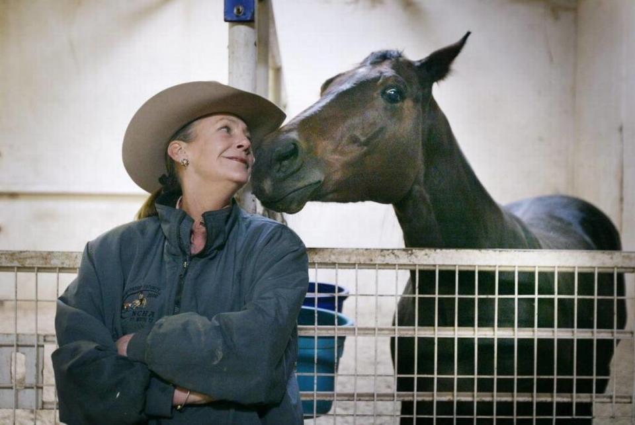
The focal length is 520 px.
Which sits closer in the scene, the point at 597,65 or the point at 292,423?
the point at 292,423

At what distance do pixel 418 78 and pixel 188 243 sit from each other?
4.17 feet

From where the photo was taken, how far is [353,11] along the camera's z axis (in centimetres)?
534

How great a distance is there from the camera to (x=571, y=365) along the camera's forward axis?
87.6 inches

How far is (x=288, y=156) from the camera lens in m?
1.75

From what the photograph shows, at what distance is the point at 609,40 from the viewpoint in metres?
5.14

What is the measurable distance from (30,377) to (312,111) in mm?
1280

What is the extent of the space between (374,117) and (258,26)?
1.98 ft

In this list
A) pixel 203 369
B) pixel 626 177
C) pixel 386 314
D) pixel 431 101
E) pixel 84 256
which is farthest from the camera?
pixel 386 314

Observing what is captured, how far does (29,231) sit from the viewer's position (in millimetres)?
6219

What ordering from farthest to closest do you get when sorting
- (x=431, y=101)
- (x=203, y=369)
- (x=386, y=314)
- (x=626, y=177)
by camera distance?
1. (x=386, y=314)
2. (x=626, y=177)
3. (x=431, y=101)
4. (x=203, y=369)

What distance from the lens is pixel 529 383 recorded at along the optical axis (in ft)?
6.95

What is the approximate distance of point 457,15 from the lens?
5.73 metres

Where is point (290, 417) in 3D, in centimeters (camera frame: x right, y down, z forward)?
(-7, 49, 124)

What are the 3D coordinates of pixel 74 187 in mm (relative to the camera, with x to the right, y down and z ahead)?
(-2912, -301, 6211)

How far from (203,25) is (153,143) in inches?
199

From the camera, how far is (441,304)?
209cm

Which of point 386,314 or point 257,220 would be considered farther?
point 386,314

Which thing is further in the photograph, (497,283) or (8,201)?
(8,201)

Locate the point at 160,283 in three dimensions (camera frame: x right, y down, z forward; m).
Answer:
(-0.39, 0.18, 1.28)

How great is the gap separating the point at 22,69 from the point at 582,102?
253 inches

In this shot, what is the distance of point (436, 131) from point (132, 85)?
4915 mm

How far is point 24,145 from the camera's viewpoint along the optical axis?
6199 millimetres
